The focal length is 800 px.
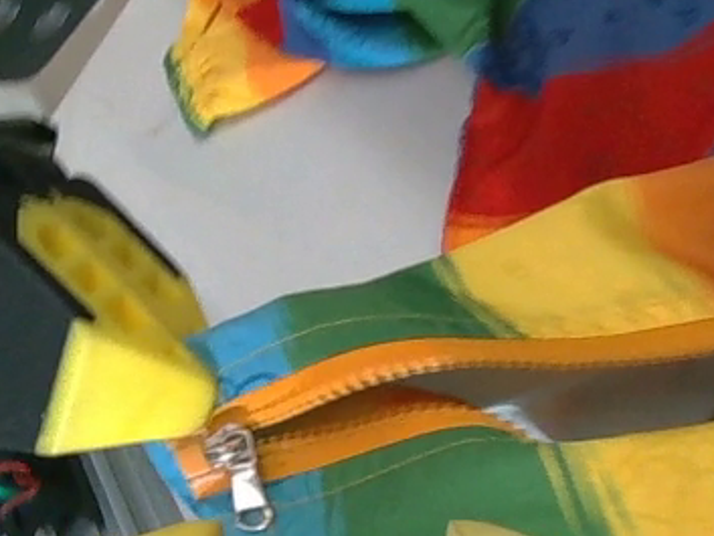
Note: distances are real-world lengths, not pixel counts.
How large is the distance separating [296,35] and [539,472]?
1.108ft

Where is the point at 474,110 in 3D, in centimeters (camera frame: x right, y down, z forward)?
(4.7, -6.3, 32.3)

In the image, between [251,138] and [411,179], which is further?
[251,138]

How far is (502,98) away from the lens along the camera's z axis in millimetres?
324

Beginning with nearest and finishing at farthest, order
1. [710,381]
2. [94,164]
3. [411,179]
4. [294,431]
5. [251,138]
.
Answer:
[294,431] < [710,381] < [411,179] < [251,138] < [94,164]

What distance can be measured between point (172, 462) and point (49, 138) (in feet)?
0.36

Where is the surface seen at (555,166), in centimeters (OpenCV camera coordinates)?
(7.6, -3.9, 30.9)

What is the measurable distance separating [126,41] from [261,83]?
209mm

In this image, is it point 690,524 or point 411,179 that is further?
point 411,179

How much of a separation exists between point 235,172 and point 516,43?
19.7 cm

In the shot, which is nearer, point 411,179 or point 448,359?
point 448,359

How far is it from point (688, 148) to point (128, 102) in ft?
1.37

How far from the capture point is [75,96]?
640 mm

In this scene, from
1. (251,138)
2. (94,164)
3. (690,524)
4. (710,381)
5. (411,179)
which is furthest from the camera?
(94,164)

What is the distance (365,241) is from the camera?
38.9cm

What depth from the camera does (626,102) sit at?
0.30 m

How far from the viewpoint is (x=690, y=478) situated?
6.25 inches

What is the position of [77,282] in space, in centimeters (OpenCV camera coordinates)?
(-6.4, 0.3, 17.9)

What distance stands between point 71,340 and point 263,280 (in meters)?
0.26

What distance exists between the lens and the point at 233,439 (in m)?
0.19

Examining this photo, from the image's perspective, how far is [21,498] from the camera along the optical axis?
0.48 metres

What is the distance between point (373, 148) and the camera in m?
0.41

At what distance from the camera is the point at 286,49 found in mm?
458
